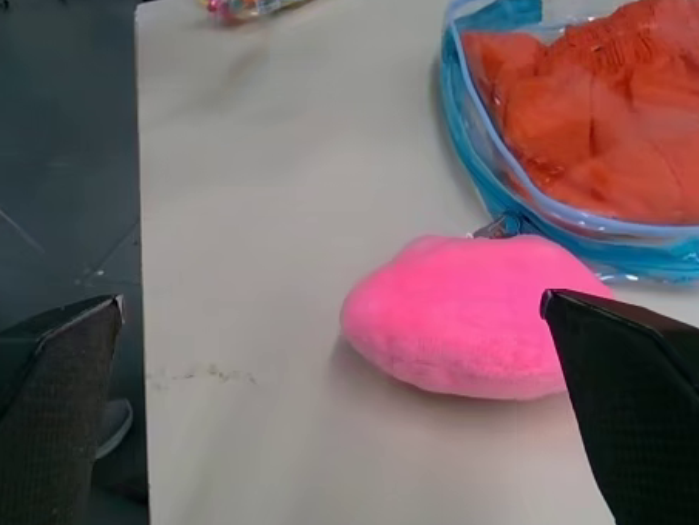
How much farther than pixel <389, 284> is pixel <176, 337> from the camera? A rough figure will do.
0.05m

Which one is farther, camera-wise: pixel <59, 431> or pixel <437, 292>?
pixel <437, 292>

Estimate the distance between the camera and pixel <574, 311>. A rough figure will do.
0.10m

